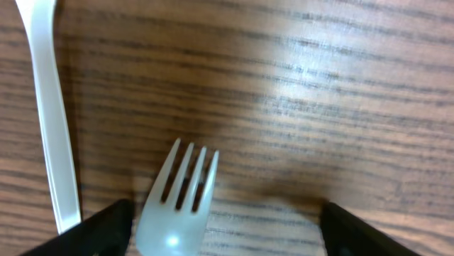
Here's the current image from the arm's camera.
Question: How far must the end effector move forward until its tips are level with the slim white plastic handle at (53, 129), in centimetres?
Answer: 1.0 cm

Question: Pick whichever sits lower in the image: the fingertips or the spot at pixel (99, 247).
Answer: The spot at pixel (99, 247)

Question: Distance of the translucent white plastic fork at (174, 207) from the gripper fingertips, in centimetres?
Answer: 2.1 cm

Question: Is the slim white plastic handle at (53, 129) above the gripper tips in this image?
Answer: Yes

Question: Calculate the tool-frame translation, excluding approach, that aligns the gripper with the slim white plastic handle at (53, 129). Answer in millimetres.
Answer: Left by 68 mm and up by 32 mm

